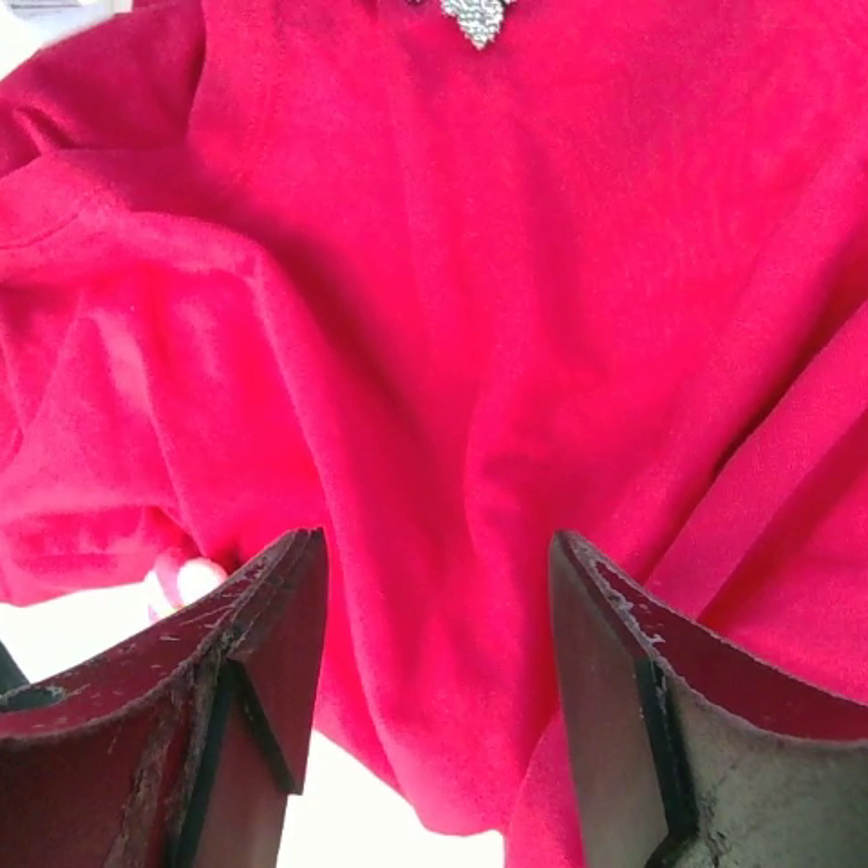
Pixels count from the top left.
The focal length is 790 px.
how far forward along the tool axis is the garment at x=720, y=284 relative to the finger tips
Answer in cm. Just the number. 7.0
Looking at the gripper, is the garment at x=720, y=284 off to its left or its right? right
